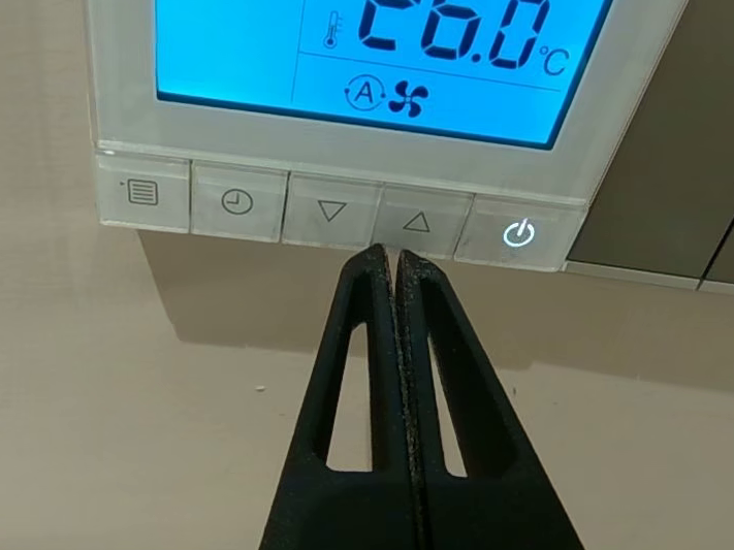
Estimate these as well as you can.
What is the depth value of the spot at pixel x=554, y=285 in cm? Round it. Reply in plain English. The estimated depth of the spot at pixel x=554, y=285 from the camera is 15 cm.
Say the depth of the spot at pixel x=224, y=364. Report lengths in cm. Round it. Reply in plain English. From the viewpoint of this photo, the spot at pixel x=224, y=364 is 16 cm away.
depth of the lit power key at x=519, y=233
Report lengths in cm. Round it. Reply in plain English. Relative to the camera, the lit power key at x=519, y=233 sits at a depth of 12 cm.
